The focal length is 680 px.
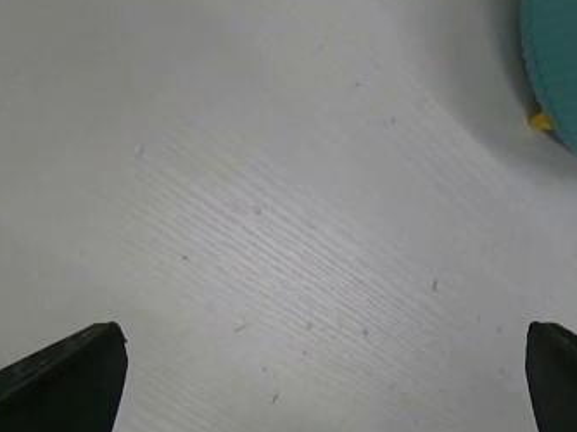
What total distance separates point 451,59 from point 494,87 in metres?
0.027

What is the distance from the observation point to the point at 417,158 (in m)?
0.297

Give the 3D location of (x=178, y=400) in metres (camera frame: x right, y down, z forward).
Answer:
(-0.040, 0.068, 0.249)

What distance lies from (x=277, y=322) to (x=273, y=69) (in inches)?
3.90

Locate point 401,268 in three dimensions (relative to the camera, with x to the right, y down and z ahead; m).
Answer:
(0.050, 0.023, 0.292)

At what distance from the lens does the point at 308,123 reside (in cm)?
27.6

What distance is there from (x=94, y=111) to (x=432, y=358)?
0.174m

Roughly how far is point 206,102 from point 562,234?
19.1cm

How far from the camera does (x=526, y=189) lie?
32.4cm

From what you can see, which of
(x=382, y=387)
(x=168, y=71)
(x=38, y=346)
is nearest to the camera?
(x=38, y=346)

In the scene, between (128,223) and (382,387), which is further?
(382,387)

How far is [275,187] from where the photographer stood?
26.9 centimetres

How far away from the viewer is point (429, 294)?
11.70 inches

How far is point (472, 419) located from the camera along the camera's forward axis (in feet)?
1.000

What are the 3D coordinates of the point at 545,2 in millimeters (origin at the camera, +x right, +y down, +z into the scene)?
(110, -91, 286)

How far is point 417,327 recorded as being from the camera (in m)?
0.294

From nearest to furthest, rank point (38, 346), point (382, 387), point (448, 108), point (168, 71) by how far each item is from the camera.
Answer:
point (38, 346) → point (168, 71) → point (382, 387) → point (448, 108)

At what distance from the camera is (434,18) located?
30.4 cm

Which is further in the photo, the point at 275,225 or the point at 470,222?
the point at 470,222

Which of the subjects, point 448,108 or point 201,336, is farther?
point 448,108

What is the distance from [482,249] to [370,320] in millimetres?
69

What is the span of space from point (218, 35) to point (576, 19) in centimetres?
14.3

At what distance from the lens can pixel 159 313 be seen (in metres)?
0.248
